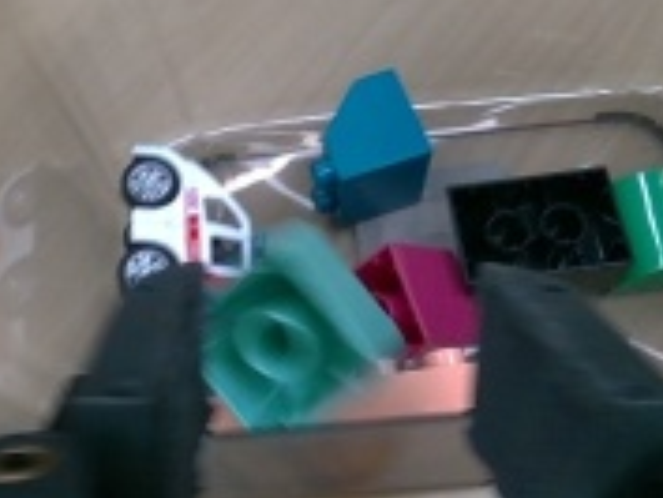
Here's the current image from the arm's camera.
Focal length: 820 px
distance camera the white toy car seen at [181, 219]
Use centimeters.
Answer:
22.6 centimeters
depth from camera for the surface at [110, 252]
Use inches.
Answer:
10.2 inches
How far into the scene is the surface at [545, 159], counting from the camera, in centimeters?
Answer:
28.1 centimeters
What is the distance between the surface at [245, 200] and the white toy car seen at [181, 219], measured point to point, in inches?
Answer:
2.1 inches
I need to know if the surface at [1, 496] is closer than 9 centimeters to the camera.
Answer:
yep
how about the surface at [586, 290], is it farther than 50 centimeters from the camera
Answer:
nope
